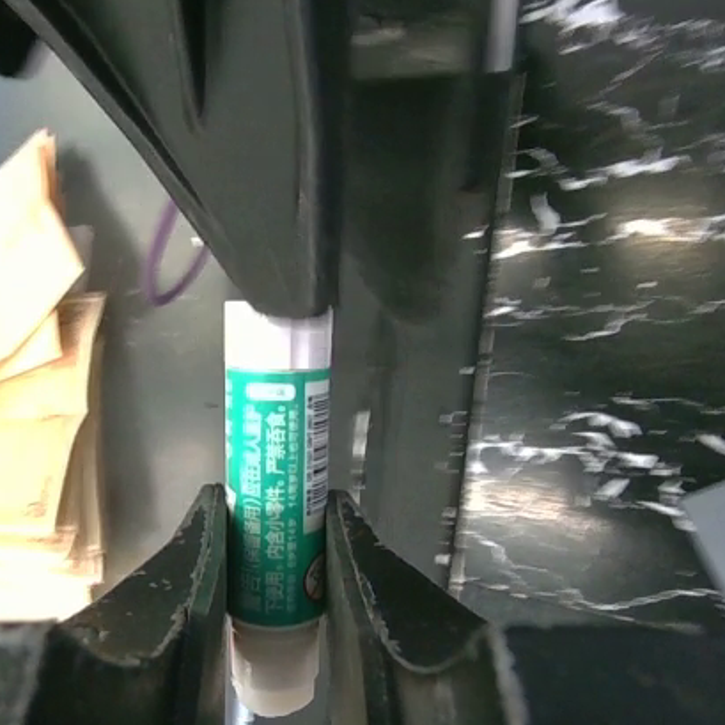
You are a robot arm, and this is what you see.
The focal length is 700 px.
What distance separates the glue stick from the camera in inches?
4.7 inches
The glue stick — how long is it in inches?
3.0 inches
The glue stick width in inches?
0.7 inches
